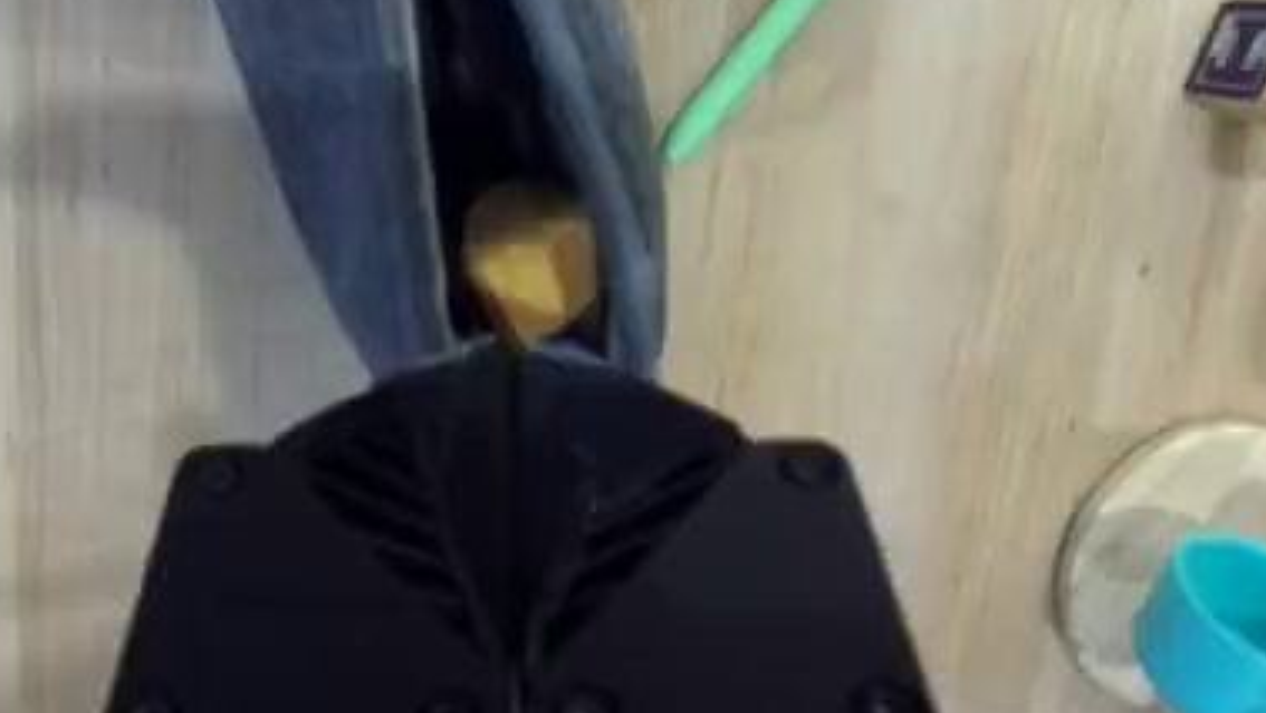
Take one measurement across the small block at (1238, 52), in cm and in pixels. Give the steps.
Real span ≈ 2.9 cm
Opposite edges: (1217, 96), (1265, 0)
Apparent span = √((1265 - 1217)² + (96 - 0)²) = 107 px
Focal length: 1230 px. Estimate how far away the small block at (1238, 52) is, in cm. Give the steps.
Distance from the camera = focal length × real span / apparent span = 1230 × 2.9 / 107 = 33.3 cm
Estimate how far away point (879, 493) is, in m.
0.377
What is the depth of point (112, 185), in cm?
30.8
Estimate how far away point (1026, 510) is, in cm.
39.0
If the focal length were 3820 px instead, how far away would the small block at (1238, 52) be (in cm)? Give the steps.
Distance from the camera = focal length × real span / apparent span = 3820 × 2.9 / 107 = 103.5 cm
